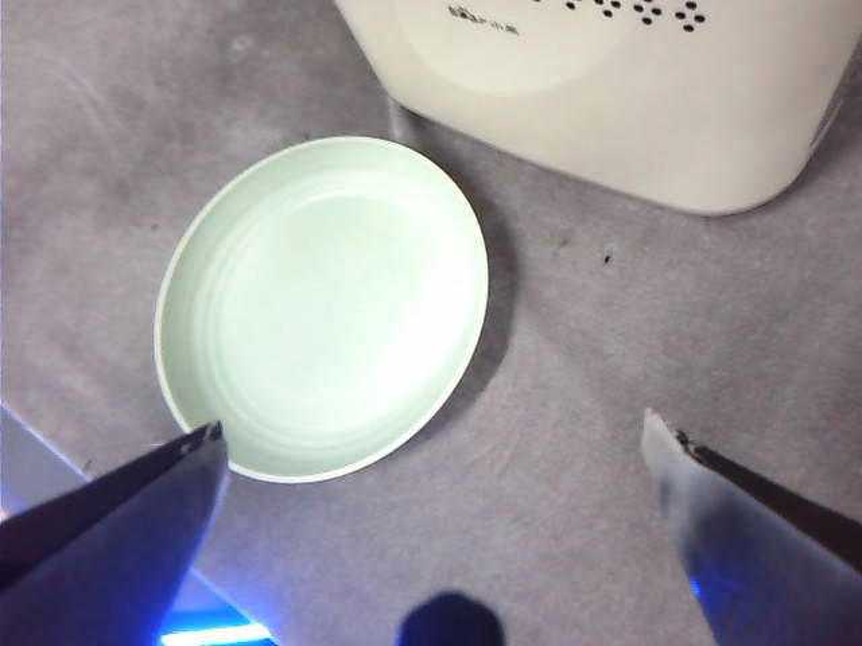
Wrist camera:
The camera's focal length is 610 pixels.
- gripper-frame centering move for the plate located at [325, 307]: left by 67 mm / down by 47 mm
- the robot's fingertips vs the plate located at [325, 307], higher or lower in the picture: lower
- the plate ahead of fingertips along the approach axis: 215 mm
